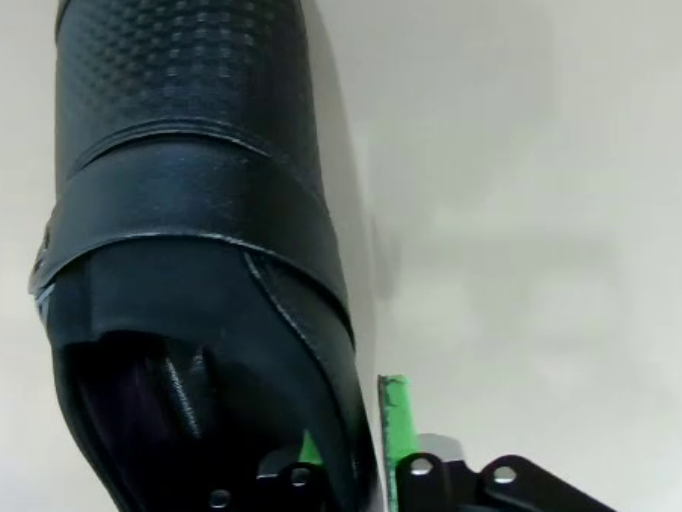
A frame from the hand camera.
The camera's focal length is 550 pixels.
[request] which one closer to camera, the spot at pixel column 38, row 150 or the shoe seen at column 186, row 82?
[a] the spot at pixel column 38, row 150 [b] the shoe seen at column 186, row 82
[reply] [b]
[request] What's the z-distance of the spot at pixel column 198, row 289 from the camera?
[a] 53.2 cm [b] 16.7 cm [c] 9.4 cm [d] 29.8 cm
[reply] [c]
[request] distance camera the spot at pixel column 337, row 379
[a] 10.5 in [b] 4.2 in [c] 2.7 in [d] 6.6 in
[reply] [b]
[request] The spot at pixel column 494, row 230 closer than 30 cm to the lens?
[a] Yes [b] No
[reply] [a]
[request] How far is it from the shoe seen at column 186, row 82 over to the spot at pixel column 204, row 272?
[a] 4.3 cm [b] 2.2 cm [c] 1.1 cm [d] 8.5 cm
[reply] [a]
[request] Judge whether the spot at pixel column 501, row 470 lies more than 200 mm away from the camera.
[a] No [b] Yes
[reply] [a]
